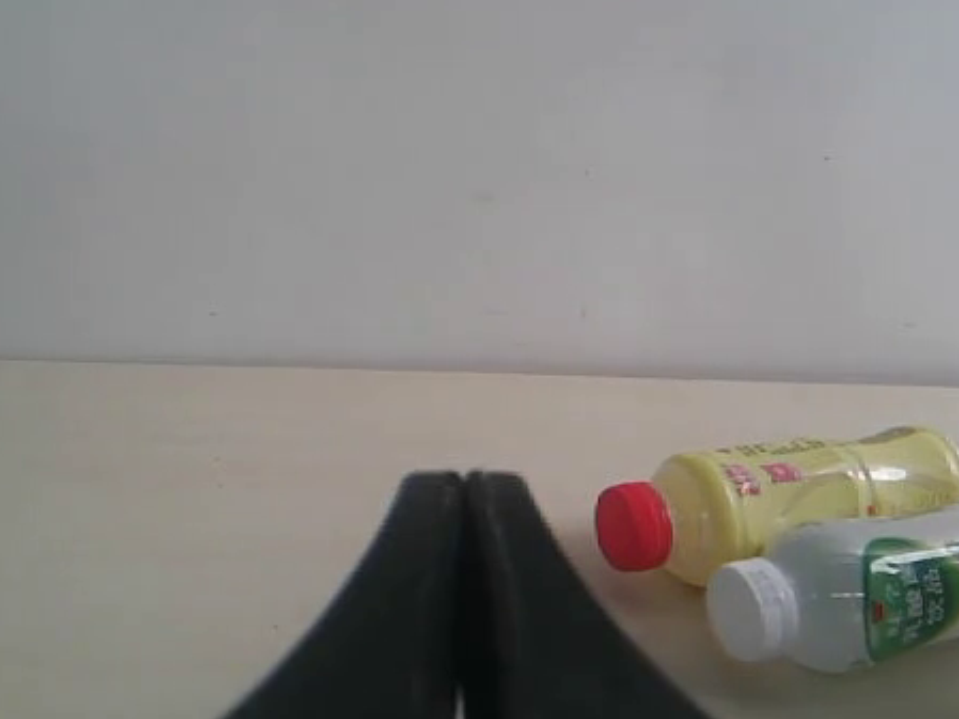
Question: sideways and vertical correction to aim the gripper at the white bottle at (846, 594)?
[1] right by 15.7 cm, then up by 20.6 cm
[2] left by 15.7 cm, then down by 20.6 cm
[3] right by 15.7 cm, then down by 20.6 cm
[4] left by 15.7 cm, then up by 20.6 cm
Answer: 3

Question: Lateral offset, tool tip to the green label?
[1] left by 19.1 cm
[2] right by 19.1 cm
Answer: 2

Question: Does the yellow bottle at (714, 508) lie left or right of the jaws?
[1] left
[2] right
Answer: 2

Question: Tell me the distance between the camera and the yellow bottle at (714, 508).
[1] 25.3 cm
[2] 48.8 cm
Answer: 2

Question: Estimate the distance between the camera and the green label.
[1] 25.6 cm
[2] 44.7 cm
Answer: 2

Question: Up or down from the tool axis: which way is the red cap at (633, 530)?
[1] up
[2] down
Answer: 2

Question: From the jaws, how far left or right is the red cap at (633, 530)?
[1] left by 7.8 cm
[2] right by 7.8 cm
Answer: 2

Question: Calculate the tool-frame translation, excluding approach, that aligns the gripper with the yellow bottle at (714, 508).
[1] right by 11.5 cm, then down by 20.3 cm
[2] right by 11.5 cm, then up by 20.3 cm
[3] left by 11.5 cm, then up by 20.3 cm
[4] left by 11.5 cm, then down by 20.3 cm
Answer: 1

